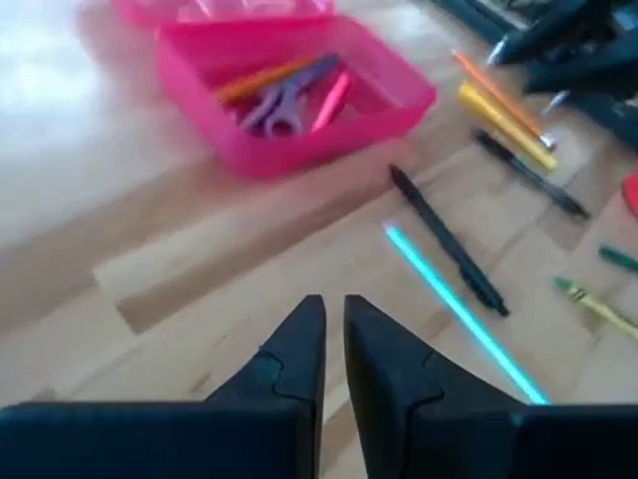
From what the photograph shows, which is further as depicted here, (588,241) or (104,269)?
(588,241)

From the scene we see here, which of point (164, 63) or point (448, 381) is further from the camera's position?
point (164, 63)

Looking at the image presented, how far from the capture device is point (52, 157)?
243 millimetres

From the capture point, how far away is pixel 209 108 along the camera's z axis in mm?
283

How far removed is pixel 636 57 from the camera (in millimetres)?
291

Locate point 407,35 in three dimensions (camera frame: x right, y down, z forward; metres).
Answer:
(0.105, -0.244, 0.521)

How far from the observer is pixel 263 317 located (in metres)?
0.236

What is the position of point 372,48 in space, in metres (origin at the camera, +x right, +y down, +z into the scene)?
(0.052, -0.187, 0.425)

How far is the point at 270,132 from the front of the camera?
0.316 metres

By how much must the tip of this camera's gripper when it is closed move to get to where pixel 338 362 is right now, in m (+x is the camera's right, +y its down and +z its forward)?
(0.006, 0.047, 0.127)

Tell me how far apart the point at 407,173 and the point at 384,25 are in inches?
9.79

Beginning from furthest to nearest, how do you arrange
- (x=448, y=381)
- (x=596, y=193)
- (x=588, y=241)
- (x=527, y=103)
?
(x=527, y=103), (x=596, y=193), (x=588, y=241), (x=448, y=381)

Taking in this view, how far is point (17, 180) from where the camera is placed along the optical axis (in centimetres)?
22.7

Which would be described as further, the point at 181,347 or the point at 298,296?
the point at 298,296

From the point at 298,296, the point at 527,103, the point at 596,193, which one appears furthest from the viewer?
the point at 527,103

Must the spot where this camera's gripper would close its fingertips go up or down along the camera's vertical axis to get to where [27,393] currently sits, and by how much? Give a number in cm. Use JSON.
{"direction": "down", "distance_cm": 4.5}

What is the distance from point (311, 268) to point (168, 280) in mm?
86

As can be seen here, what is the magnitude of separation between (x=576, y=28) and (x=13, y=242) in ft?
1.290

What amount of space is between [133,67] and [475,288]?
0.295 m

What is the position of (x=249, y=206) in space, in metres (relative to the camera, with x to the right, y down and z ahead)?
(-0.045, -0.021, 0.276)

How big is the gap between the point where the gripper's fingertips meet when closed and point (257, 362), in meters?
0.043

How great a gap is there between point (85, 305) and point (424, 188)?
0.863ft

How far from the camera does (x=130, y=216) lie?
0.240 m

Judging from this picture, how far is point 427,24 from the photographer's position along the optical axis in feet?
1.847

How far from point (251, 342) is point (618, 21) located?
333 mm

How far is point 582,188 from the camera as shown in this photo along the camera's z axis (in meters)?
0.460

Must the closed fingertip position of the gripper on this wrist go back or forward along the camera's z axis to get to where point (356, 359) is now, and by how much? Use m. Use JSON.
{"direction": "back", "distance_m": 0.019}
